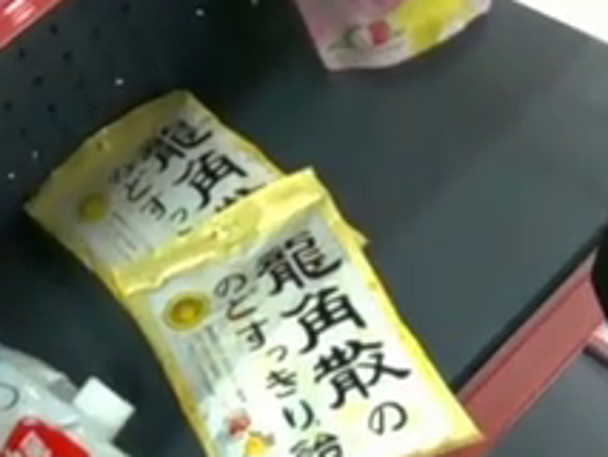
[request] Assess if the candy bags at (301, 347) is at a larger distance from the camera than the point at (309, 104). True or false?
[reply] false
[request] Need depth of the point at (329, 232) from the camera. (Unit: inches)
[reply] It's about 21.5 inches away.
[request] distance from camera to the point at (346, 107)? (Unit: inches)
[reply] The depth is 24.7 inches.
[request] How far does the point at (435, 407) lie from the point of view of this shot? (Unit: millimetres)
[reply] Roughly 482 millimetres from the viewpoint.
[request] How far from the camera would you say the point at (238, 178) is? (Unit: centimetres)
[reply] It's about 58.2 centimetres away.
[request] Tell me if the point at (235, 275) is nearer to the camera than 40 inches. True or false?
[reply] true
